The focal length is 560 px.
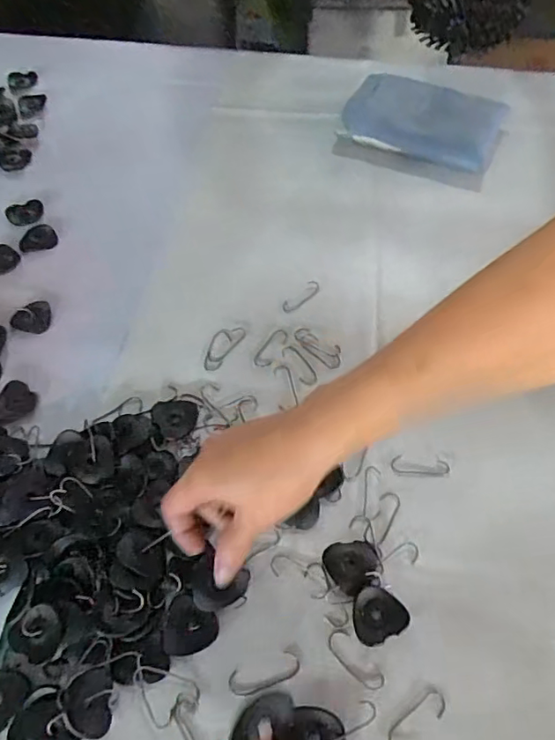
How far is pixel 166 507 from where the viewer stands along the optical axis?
354 mm

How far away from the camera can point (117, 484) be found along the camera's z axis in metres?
0.41

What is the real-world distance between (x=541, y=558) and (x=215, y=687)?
9.18 inches

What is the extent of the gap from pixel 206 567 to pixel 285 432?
134 millimetres

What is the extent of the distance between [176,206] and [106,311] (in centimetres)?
15.1

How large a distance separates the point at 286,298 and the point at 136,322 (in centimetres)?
13.8

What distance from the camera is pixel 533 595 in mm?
373

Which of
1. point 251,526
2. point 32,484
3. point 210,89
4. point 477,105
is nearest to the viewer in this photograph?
point 251,526

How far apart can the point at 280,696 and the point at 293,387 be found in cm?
21.9

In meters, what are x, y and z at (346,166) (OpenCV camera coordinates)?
(0.075, -0.219, 0.601)

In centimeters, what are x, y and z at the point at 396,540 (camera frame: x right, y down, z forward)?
(8.4, 12.0, 39.3)

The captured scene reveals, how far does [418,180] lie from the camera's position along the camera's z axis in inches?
23.08

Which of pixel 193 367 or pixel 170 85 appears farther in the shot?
pixel 170 85

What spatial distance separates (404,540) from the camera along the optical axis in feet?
1.29

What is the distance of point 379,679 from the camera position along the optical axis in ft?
1.14

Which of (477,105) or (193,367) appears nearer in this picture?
(193,367)

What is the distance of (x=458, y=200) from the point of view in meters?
0.57

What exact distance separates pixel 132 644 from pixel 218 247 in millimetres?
364

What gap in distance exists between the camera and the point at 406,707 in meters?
0.34

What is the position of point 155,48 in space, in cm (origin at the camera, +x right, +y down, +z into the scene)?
(-16.0, -42.0, 73.0)

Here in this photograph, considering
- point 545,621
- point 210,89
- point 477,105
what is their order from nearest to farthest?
1. point 545,621
2. point 477,105
3. point 210,89

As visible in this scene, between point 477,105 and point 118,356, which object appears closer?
point 118,356

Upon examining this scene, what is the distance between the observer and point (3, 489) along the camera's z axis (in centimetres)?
40.6
